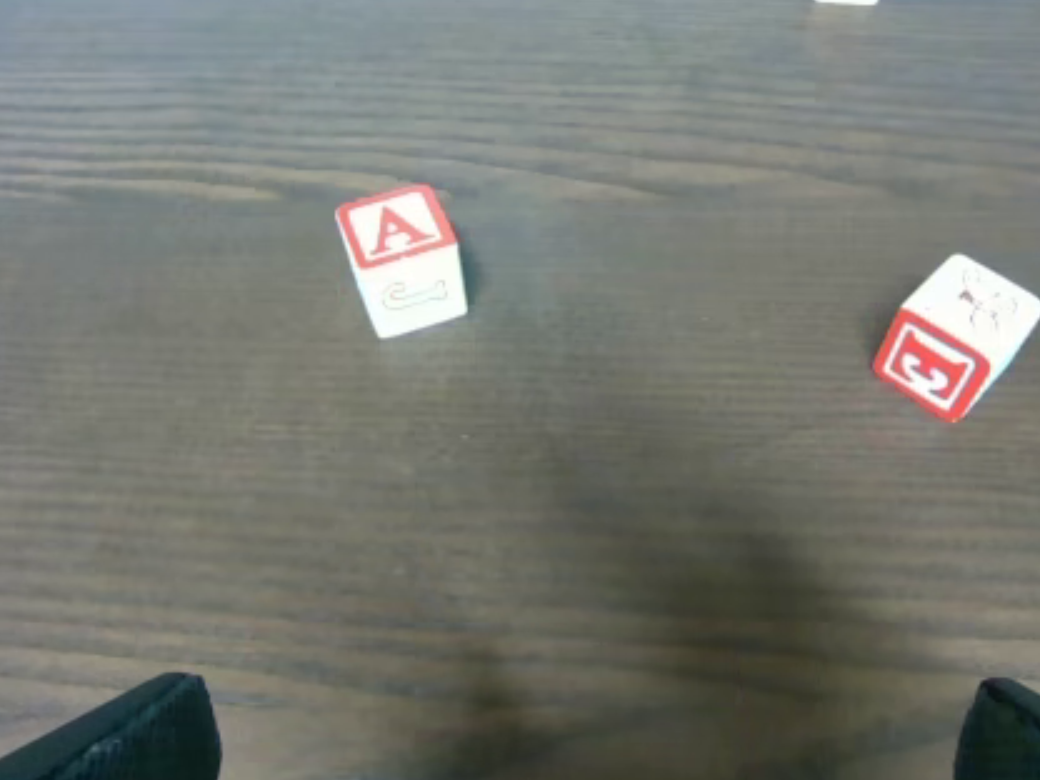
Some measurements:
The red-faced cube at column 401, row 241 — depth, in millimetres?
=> 236
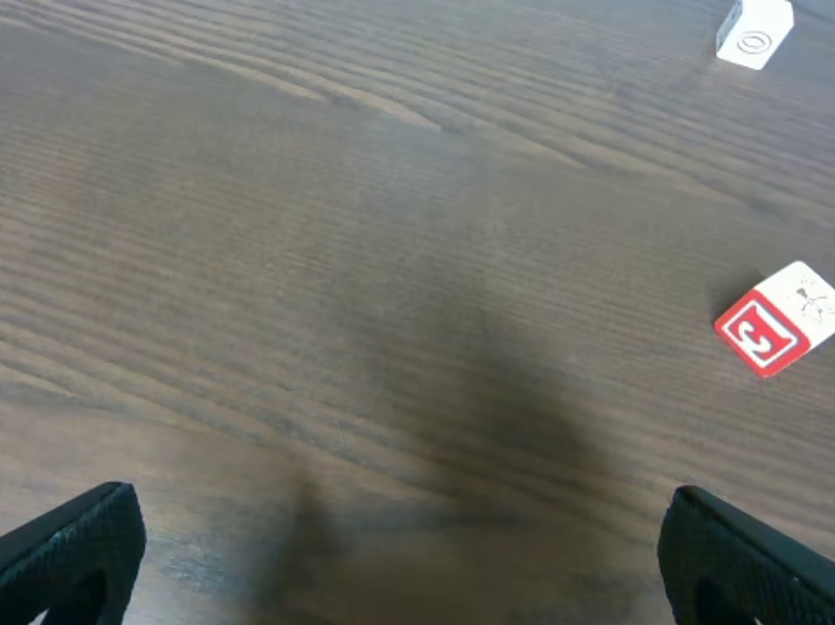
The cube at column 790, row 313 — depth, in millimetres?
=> 212
